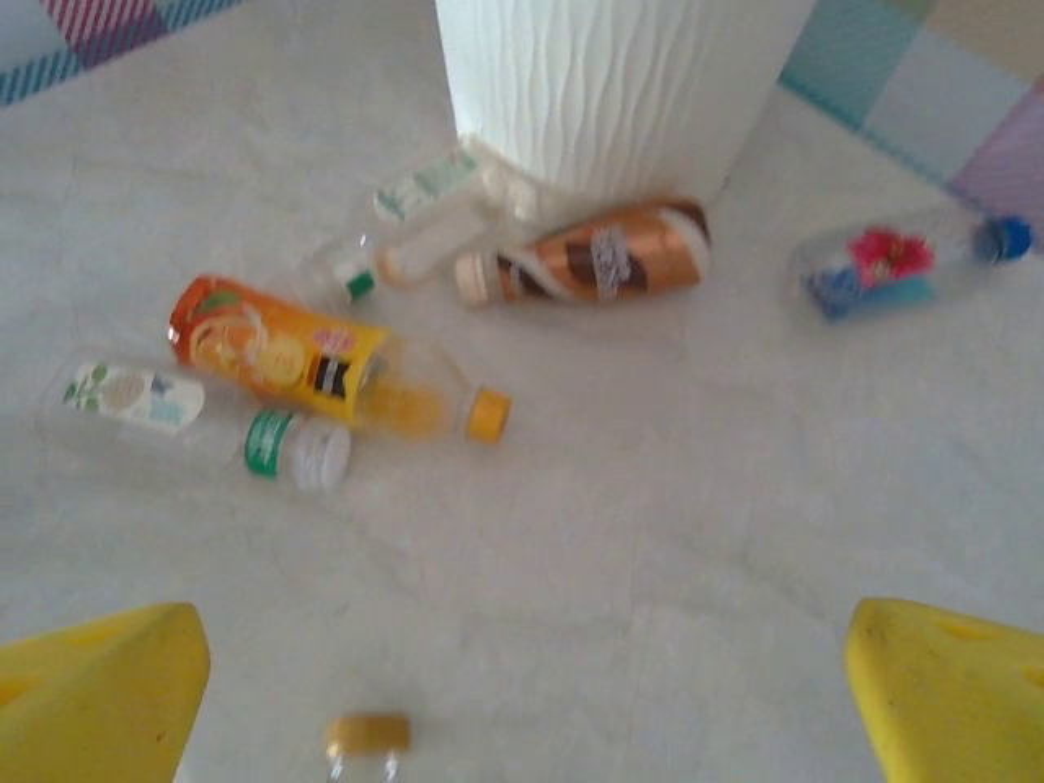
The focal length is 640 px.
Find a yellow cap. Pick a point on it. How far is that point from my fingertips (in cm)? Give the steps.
Where the fingertips would meet: at (524, 635), depth ≈ 9.3 cm
Yellow cap: at (367, 736), depth ≈ 30.1 cm
Ahead = object depth - fingertip depth = 30.1 - 9.3 = 20.8 cm
Right of the fingertips ≈ -7.1 cm
Down from the fingertips ≈ 12.7 cm
Distance = √(ahead² + right² + down²) = √(20.8² + (-7.1)² + 12.7²) = 25.4 cm
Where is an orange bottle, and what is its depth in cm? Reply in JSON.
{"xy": [302, 358], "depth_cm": 35.8}
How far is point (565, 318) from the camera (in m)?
0.441
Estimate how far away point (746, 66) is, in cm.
34.6
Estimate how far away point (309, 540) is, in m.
0.369
